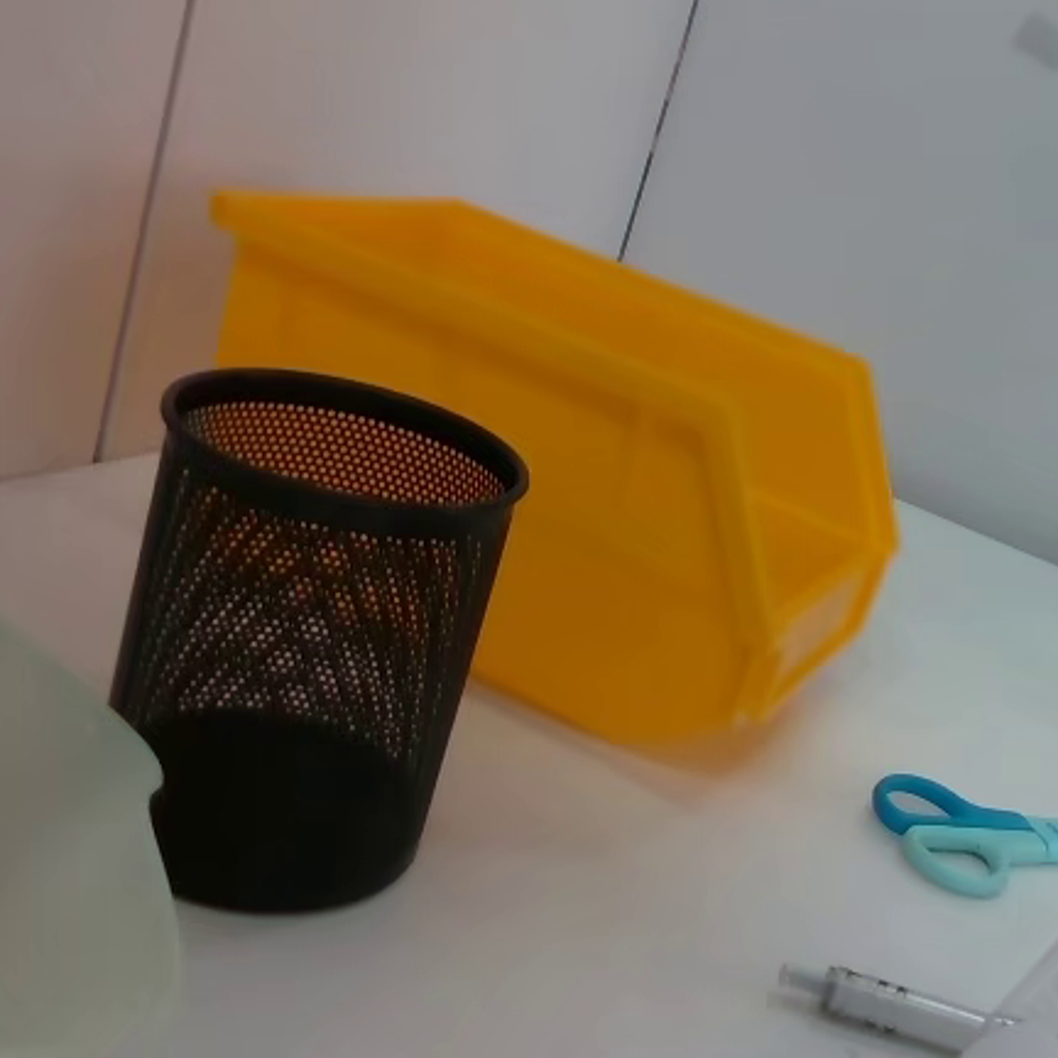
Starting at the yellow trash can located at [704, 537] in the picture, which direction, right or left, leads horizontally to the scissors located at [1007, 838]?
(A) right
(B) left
(A) right
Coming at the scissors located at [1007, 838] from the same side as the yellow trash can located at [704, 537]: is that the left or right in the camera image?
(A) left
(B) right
(A) left
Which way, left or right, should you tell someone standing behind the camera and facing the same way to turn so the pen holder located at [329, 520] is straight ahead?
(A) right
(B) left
(B) left
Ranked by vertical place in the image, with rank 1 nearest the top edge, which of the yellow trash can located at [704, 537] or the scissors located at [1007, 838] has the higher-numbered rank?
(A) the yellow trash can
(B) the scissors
(B) the scissors
